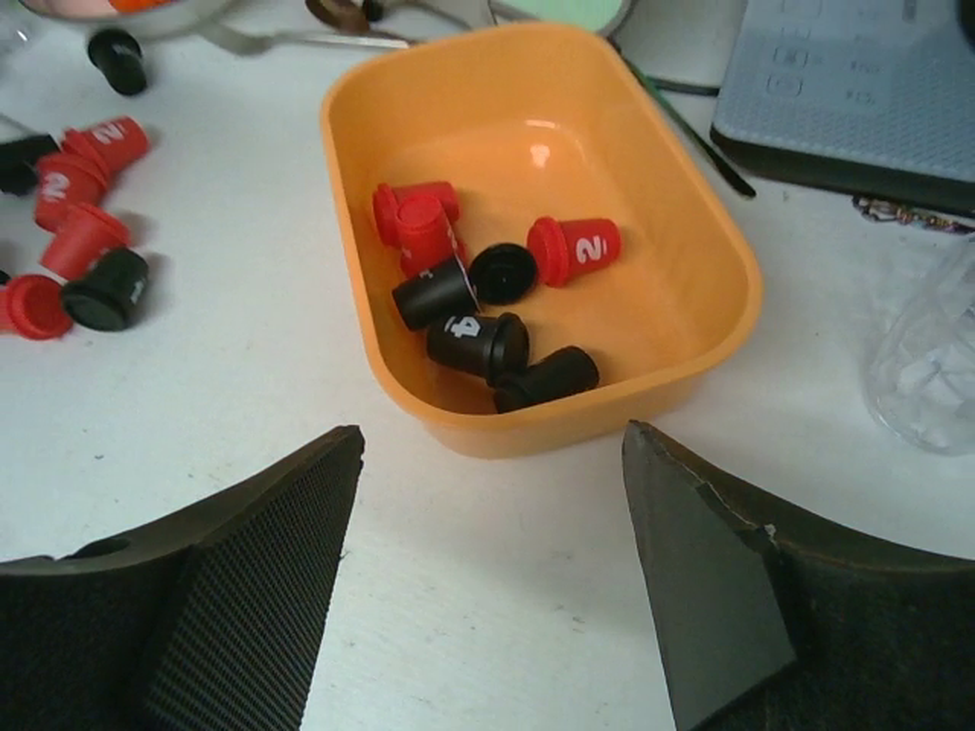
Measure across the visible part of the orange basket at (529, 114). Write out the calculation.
True size ≈ 16.3 cm
Edge pixels: (353, 282), (709, 188)
Size in pixels = √((709 − 353)² + (282 − 188)²) = 368 px
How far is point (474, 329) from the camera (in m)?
0.276
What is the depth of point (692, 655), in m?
0.099
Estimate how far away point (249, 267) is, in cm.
34.9
